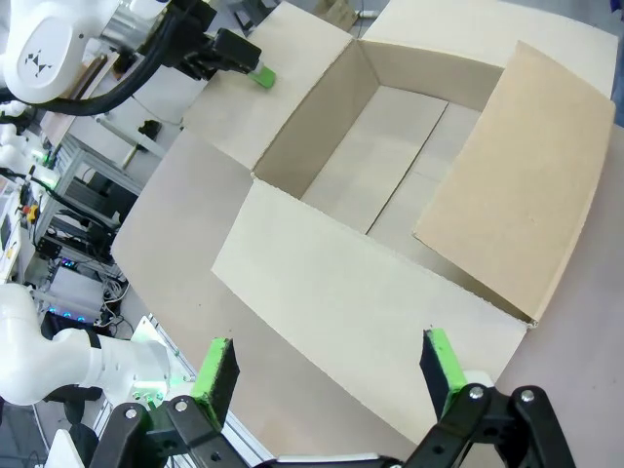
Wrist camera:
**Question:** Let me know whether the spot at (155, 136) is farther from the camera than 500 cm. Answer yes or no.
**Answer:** no

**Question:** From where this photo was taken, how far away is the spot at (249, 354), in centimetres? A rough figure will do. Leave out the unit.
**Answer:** 46

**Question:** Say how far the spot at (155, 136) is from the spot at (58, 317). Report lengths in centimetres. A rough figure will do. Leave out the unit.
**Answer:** 155

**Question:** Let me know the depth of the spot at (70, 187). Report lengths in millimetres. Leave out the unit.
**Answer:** 1917

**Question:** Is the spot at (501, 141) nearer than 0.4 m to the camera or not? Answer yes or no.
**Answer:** yes

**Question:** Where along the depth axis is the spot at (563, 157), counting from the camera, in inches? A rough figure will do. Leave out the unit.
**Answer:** 9

